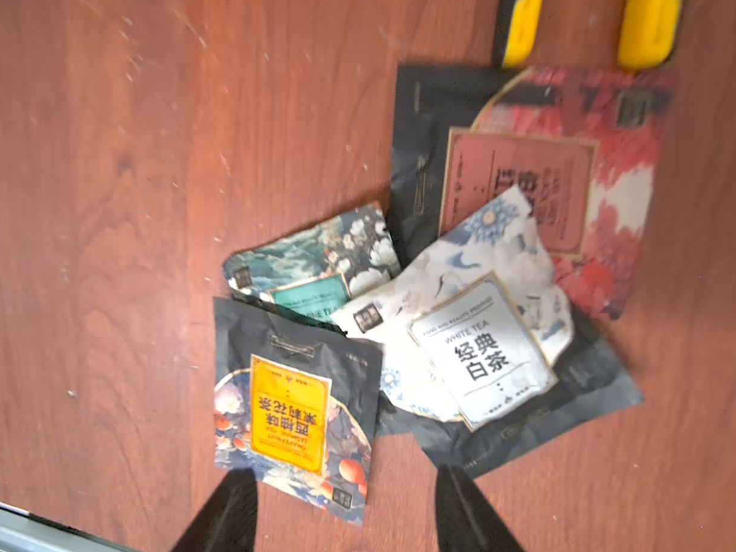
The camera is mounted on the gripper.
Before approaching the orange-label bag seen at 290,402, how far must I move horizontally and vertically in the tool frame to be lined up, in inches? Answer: Left 1.1 inches, then down 1.4 inches.
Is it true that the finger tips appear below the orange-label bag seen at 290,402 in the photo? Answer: Yes.
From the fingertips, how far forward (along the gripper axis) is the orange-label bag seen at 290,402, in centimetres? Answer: 6.5 centimetres.
